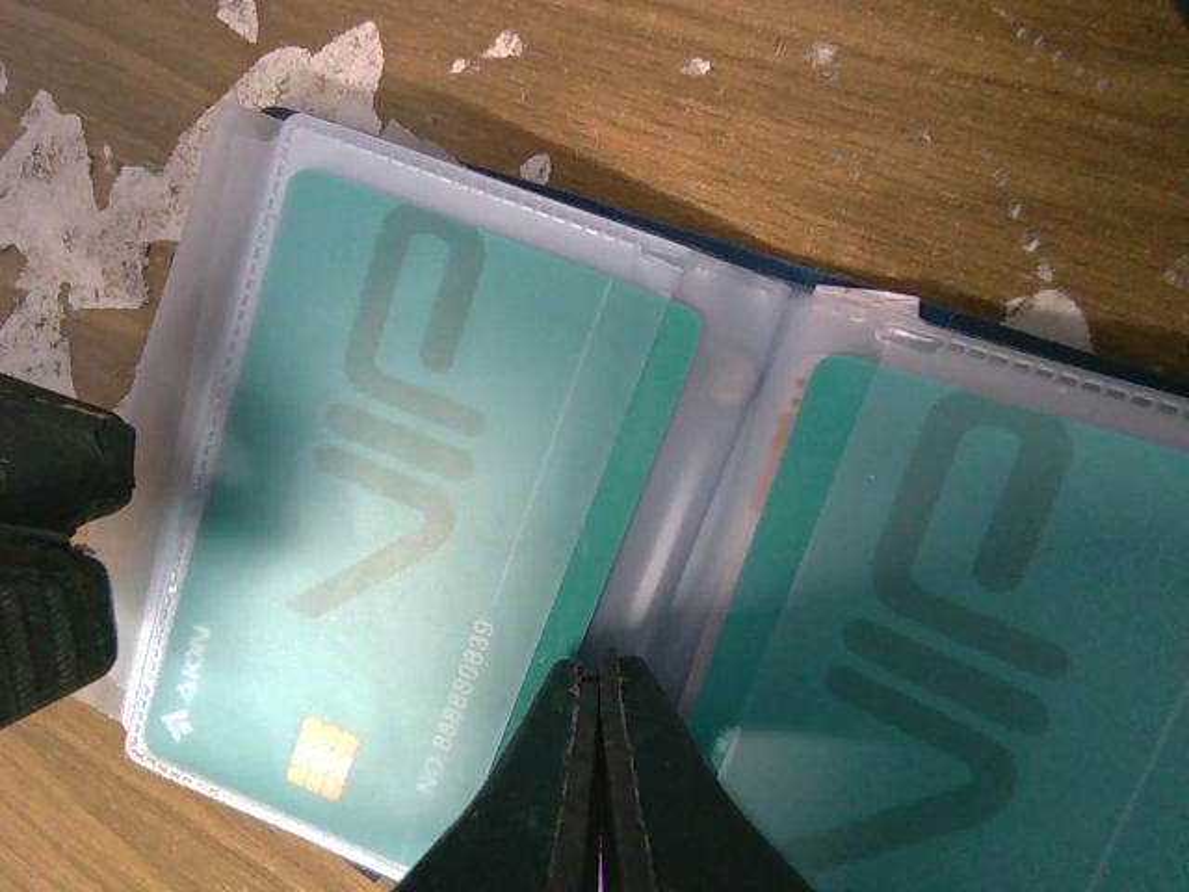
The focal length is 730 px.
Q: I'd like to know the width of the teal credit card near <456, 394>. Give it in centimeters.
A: 5.5 cm.
